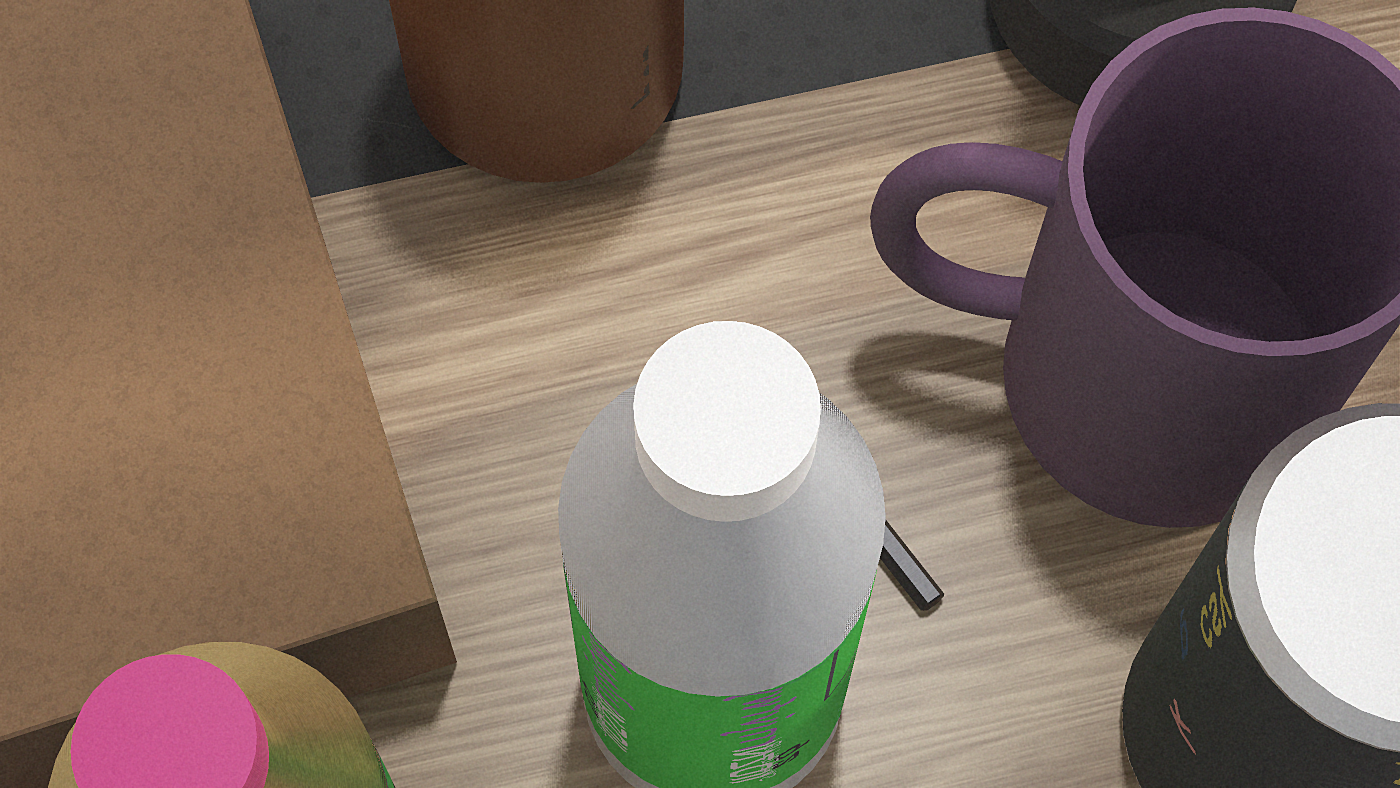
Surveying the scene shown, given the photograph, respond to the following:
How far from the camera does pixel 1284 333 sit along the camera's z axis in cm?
58.7

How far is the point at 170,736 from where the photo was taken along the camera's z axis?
1.316ft

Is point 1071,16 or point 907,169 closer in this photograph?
point 907,169

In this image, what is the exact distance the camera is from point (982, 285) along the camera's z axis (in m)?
0.563

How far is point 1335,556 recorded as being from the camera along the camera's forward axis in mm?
443

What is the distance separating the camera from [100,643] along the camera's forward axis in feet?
1.671

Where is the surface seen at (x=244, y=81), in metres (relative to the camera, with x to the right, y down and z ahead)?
(-0.102, -0.070, 0.557)

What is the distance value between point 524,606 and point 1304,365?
0.611ft

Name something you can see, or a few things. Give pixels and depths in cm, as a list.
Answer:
- bottle [719, 563]: 41.6 cm

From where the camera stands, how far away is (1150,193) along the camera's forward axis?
0.575 metres

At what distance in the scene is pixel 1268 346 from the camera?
0.476m

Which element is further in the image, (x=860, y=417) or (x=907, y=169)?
(x=860, y=417)

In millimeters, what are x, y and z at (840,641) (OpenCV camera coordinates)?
(26, 45, 453)

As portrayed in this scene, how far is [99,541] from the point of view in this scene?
517 millimetres

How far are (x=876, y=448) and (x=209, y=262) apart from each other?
15.9 centimetres

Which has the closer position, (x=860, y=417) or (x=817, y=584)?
(x=817, y=584)

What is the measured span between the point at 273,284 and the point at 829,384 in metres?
0.134

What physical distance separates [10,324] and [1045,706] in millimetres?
243
